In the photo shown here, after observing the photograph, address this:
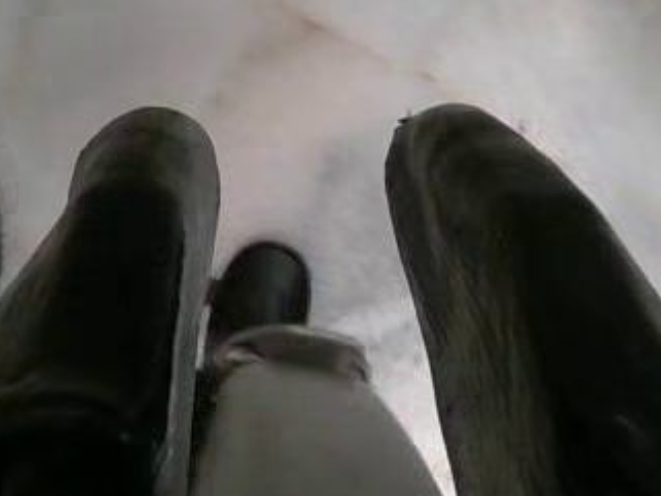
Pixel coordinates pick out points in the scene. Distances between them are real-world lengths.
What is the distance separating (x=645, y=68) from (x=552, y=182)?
0.606 metres

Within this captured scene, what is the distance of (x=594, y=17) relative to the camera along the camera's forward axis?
62.6 cm

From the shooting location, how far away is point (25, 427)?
0.256ft

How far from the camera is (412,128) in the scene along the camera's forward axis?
9.9cm

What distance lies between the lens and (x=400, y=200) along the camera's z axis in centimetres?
10.1

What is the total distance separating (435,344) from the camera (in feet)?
0.301

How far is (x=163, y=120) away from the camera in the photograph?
0.357ft

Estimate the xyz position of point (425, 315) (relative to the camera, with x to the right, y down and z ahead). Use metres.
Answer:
(0.010, 0.008, 0.094)

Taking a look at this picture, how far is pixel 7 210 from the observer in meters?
0.624

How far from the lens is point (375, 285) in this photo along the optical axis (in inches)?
25.22

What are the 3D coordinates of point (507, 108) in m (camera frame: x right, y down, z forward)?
(0.132, -0.105, 0.632)

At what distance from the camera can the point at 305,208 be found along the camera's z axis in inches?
24.89

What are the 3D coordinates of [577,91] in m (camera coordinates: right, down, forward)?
(0.184, -0.118, 0.634)

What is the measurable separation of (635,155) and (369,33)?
22.2 centimetres
